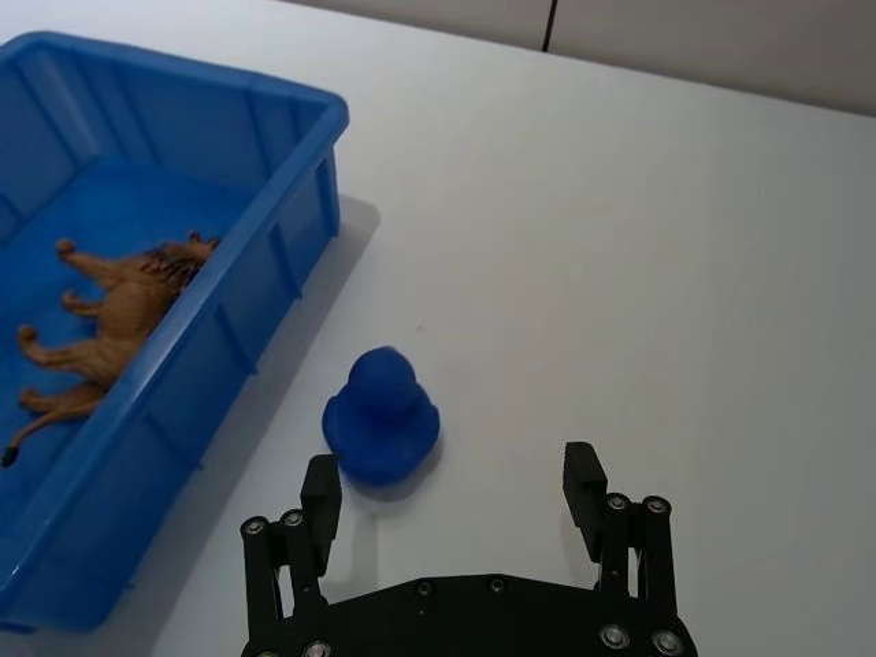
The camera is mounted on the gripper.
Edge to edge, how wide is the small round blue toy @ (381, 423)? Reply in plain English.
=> The small round blue toy @ (381, 423) is roughly 1.7 inches across.
